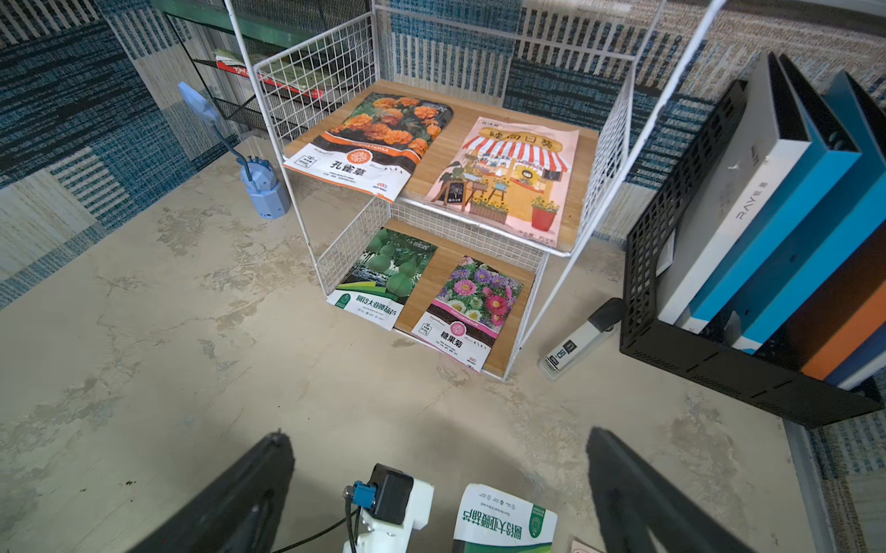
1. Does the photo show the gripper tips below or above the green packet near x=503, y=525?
Above.
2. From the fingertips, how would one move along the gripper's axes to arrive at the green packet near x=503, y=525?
7 centimetres to the right, 30 centimetres down and 13 centimetres forward.
